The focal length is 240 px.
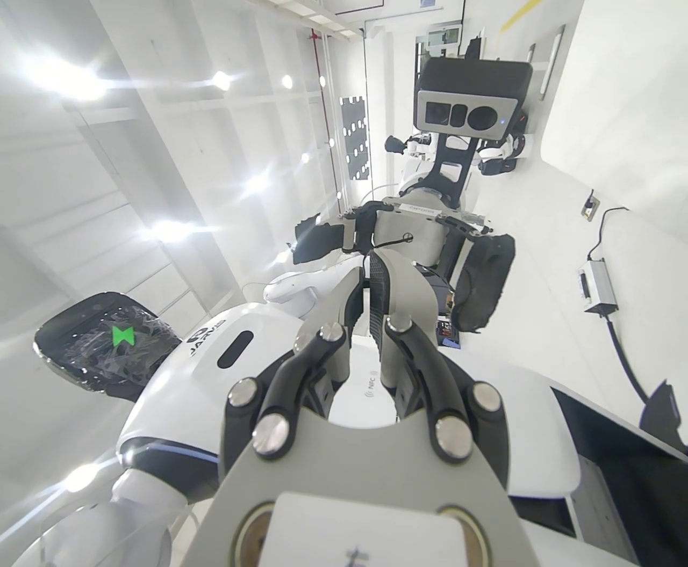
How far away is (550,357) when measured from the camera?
5.563 ft

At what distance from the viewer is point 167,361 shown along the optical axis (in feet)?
1.32

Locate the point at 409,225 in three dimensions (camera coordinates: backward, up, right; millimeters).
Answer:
(-191, 32, 36)

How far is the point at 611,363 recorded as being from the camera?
1162 mm

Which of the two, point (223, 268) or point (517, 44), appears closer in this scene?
point (517, 44)

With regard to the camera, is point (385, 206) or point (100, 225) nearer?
point (385, 206)

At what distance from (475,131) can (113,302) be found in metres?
0.71

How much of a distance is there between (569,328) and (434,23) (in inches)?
276.21

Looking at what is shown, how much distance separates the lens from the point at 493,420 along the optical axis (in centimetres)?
6.3

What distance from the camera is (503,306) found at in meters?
2.70

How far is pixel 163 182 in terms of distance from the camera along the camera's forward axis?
387.3 centimetres

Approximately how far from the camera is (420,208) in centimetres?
20.3

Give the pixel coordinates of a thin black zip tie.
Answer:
(391, 241)

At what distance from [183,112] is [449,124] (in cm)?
547.2

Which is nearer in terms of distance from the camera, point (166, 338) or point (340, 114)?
point (166, 338)

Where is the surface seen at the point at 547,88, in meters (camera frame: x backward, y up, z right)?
(-2.110, 1.561, 1.614)

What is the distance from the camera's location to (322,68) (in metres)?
6.78

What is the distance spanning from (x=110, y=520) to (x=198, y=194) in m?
5.07
